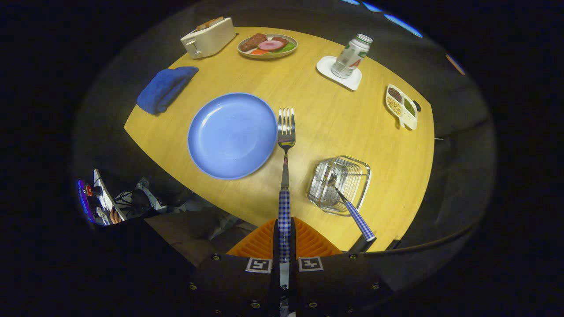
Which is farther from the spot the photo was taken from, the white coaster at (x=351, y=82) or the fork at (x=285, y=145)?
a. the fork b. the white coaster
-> b
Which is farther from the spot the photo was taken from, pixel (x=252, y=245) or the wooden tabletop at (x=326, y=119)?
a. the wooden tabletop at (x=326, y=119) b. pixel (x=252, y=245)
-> a
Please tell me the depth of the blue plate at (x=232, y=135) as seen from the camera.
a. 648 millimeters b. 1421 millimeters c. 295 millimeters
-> c
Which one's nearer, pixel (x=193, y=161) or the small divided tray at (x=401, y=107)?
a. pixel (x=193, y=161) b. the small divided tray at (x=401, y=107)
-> a
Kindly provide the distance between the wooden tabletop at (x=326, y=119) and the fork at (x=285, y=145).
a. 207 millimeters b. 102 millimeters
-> a
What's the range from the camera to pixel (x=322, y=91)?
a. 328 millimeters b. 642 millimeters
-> a
